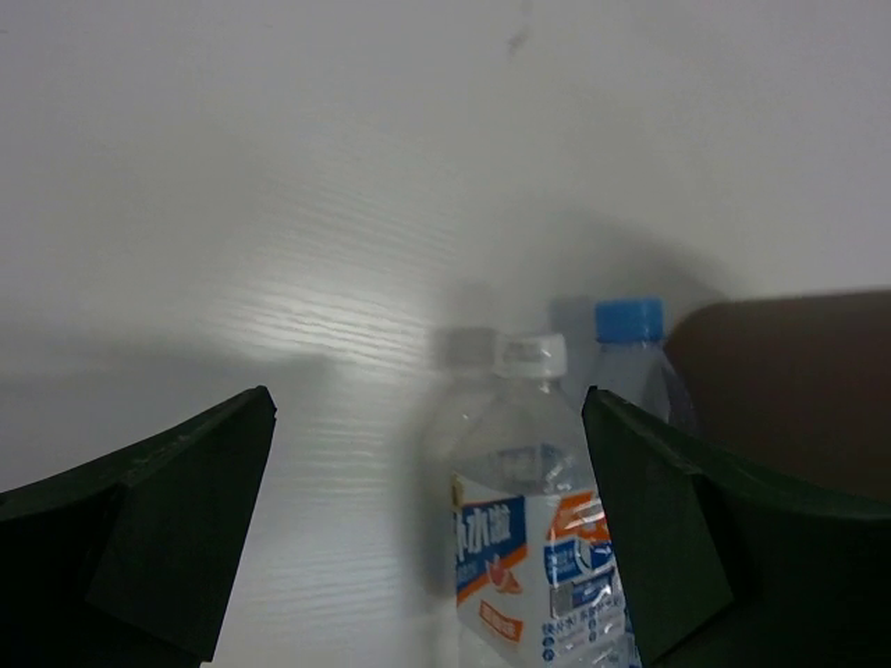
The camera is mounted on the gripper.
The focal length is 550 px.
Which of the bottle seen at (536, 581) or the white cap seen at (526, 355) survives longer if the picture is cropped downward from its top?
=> The bottle.
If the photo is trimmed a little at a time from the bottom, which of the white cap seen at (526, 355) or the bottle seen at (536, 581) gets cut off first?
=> The bottle.
